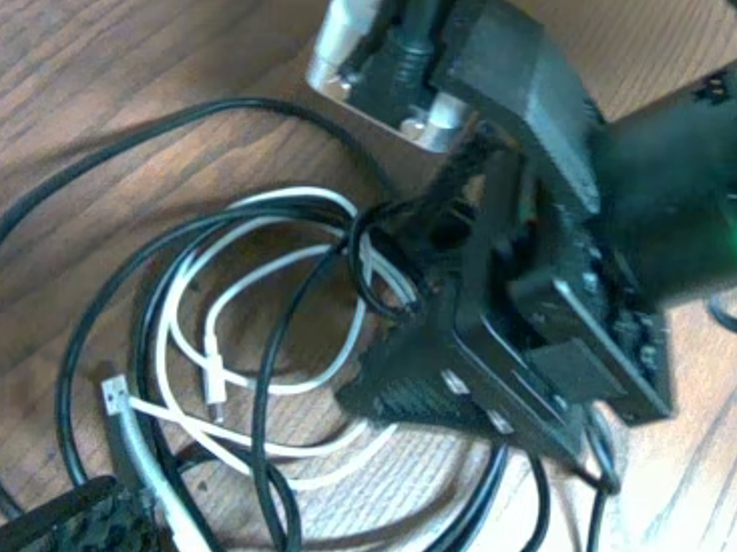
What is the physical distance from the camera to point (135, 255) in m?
0.250

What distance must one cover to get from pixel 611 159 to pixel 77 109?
20.3 centimetres

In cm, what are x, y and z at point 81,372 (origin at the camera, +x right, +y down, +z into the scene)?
(-9.9, 3.4, 24.2)

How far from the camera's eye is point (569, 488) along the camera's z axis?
0.270m

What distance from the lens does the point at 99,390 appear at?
242 millimetres

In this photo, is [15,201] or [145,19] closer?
[15,201]

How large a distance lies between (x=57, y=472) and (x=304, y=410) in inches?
3.30

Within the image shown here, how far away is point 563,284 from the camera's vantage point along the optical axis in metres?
0.143

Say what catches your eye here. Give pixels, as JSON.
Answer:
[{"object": "shorter white cable", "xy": [336, 201]}]

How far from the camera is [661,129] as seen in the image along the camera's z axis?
158 mm

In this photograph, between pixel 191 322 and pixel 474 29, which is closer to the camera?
pixel 474 29

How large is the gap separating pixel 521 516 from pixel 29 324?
19.9 cm

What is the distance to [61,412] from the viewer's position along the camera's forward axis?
9.19 inches

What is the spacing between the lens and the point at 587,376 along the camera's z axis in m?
0.158

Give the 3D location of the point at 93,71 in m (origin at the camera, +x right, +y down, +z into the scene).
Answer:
(-0.106, -0.080, 0.272)

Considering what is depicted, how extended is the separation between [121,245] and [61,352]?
43mm

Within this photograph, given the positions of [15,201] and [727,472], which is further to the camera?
[727,472]

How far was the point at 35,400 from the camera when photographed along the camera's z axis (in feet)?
0.776
